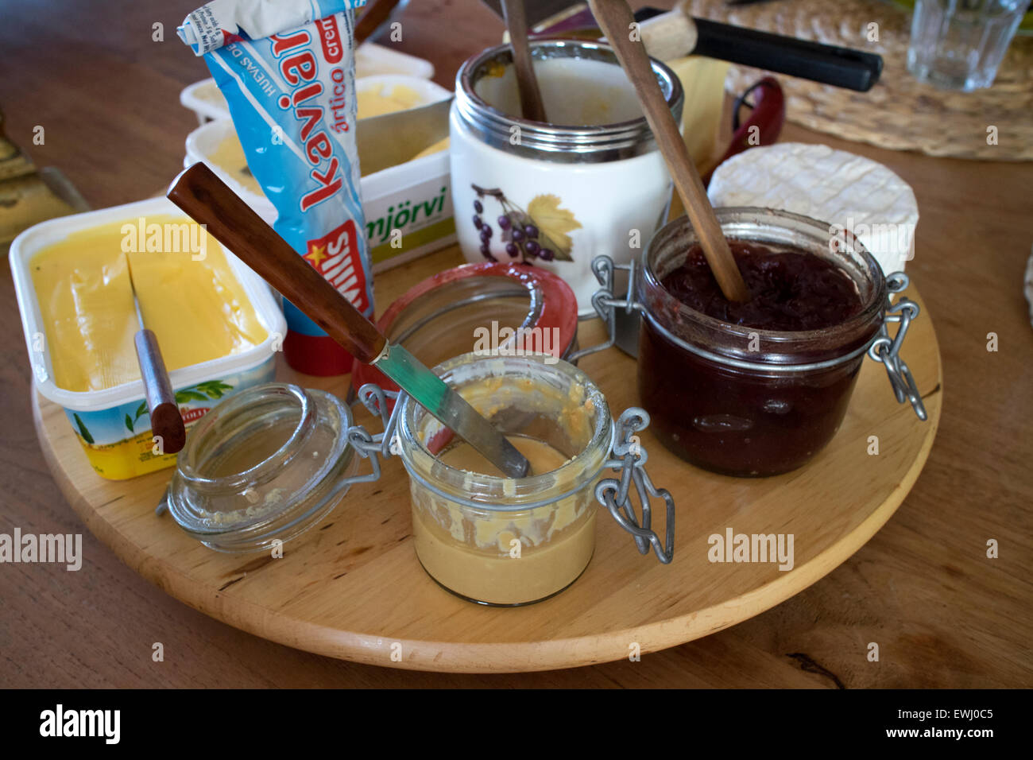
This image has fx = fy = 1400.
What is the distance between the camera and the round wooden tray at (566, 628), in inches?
Approx. 20.9 inches.
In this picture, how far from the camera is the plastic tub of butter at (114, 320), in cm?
Approx. 61.9 centimeters.
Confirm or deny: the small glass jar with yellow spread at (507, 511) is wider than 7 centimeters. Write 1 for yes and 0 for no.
1
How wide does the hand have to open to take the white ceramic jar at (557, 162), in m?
Approx. 0.108 meters.
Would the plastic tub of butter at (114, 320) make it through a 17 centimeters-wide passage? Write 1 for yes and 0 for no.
1
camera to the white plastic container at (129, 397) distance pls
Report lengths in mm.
Approx. 564 millimeters.
